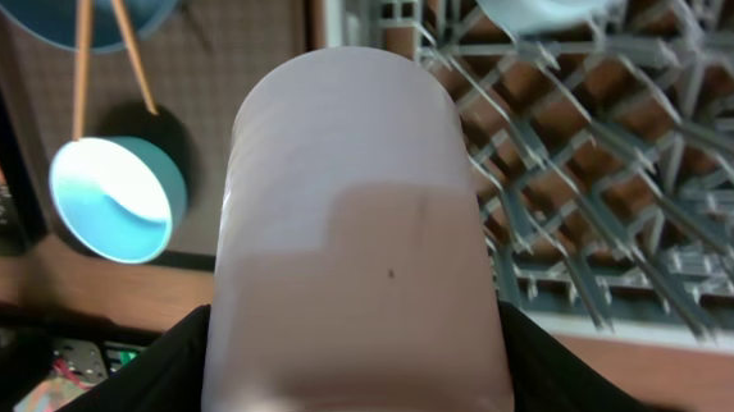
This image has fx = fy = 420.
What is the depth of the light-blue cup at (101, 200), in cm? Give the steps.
Physical size ≈ 12.2 cm
Endpoints: (54, 200), (186, 200)
Size in the image = 186 − 54 = 132 px
Distance = focal length × physical size / size in the image = 420 × 12.2 / 132 = 38.8 cm
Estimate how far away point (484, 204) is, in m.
0.328
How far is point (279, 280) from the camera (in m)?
0.073
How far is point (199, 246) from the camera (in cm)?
41.9
